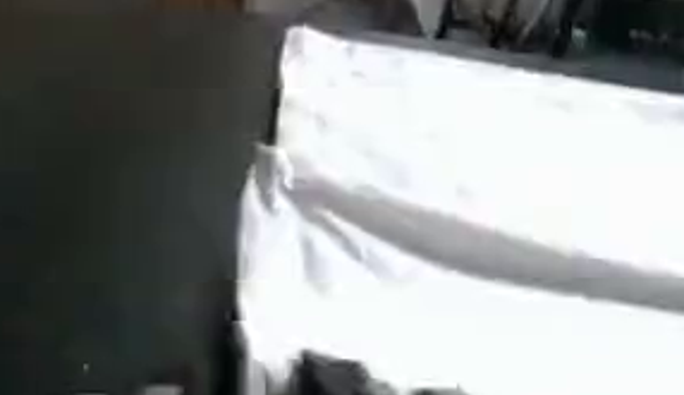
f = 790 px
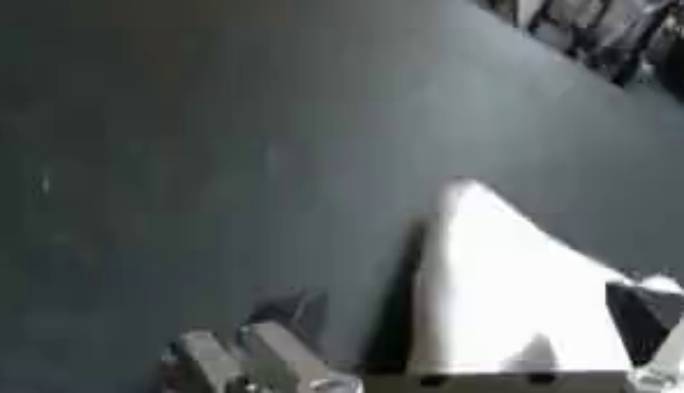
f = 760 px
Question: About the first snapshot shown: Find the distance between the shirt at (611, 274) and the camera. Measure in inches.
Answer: about 12.9 inches

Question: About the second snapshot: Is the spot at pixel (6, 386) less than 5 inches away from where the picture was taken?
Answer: no

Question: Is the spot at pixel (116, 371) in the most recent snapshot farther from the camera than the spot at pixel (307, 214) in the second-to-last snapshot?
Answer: no

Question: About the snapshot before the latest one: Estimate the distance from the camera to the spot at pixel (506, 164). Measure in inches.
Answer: about 15.8 inches

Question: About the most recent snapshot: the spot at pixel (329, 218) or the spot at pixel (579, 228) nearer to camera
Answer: the spot at pixel (329, 218)

